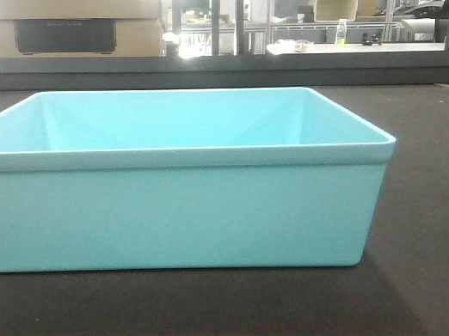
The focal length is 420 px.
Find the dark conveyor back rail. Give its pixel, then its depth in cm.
(365, 69), 105.0 cm
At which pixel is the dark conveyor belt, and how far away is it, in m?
(405, 287), 0.303 m
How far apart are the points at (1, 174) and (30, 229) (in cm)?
4.6
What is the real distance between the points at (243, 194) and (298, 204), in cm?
4.0
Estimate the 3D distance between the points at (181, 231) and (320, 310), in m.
0.111
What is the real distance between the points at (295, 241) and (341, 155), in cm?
7.2
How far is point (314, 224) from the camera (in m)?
0.308
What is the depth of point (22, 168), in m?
0.289
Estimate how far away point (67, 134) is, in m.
0.516
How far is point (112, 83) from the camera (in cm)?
109.9
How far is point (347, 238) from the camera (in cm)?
31.4
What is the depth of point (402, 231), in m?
0.378
